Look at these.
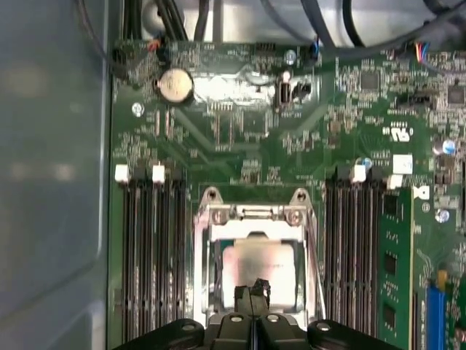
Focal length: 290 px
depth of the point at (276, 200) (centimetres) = 18.1
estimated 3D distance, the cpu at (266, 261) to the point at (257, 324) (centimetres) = 5.7
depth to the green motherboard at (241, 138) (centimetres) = 18.1
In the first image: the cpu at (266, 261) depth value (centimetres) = 17.2
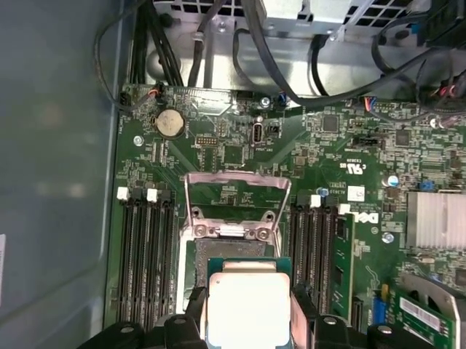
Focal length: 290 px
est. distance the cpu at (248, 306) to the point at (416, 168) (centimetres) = 17.3
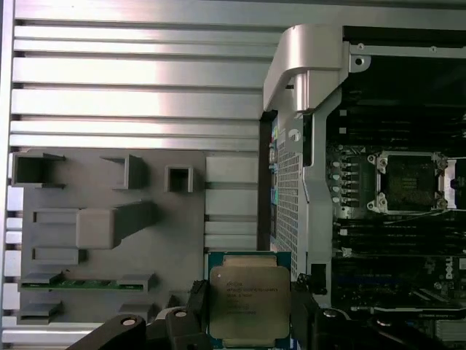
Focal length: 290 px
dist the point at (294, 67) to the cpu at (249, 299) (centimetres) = 14.7
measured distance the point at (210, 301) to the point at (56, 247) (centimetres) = 26.9
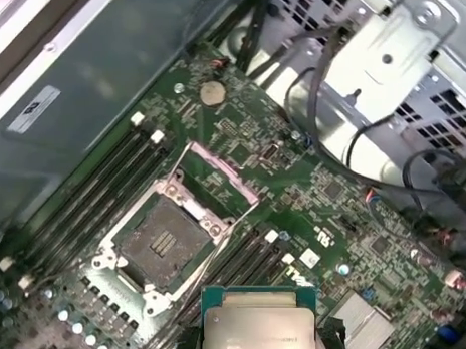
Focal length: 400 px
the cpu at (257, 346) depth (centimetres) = 14.8
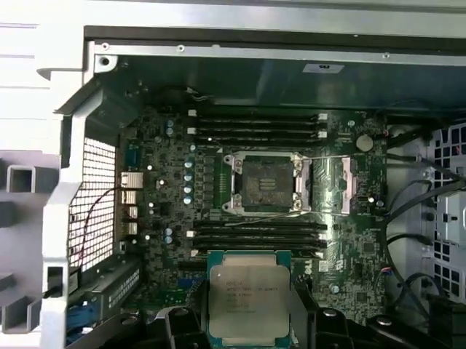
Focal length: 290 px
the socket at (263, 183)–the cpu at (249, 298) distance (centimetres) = 19.4
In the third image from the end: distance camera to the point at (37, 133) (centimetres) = 35.6
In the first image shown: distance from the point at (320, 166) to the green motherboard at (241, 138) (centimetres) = 5.3
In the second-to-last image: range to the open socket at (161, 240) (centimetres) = 31.3
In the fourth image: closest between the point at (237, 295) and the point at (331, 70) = point at (237, 295)
